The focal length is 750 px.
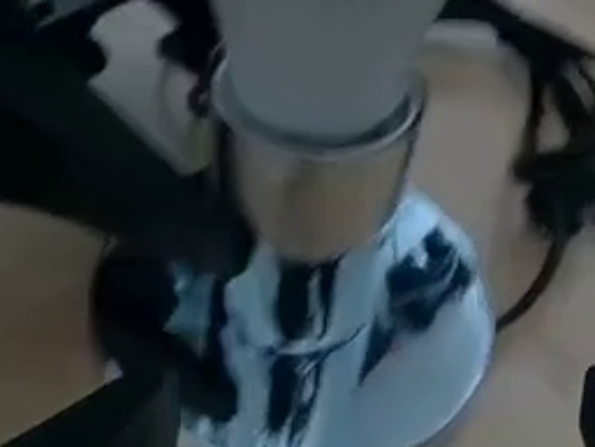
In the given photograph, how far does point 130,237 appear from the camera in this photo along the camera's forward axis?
15.9 cm

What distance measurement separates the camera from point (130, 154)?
15.0cm

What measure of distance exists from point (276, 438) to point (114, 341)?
0.149 feet

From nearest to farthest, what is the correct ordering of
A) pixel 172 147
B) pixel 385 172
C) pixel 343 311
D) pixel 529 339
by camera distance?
pixel 385 172 → pixel 343 311 → pixel 529 339 → pixel 172 147

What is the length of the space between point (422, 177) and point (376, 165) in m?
0.121

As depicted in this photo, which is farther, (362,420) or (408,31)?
(362,420)

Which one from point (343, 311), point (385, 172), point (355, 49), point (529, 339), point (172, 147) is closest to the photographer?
point (355, 49)

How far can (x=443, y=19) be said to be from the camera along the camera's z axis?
31.0 centimetres

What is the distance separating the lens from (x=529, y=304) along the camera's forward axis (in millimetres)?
209

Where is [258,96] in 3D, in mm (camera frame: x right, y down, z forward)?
(-6, -20, 120)

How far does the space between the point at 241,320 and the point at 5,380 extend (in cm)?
6.5

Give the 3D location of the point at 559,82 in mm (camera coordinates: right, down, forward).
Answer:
(98, -53, 280)

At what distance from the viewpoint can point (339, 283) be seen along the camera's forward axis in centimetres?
14.9

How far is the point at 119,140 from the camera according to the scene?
150 millimetres

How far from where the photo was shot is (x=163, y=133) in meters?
0.249

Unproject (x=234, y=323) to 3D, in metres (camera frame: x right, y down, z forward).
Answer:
(-0.013, 0.021, 0.160)

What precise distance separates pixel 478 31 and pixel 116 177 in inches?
8.01

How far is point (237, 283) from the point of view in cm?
15.6

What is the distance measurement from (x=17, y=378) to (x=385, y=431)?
3.53 inches

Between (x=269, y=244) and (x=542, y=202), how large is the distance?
0.124m

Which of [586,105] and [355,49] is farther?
[586,105]

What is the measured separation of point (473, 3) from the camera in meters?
0.310

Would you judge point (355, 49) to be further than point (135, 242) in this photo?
No
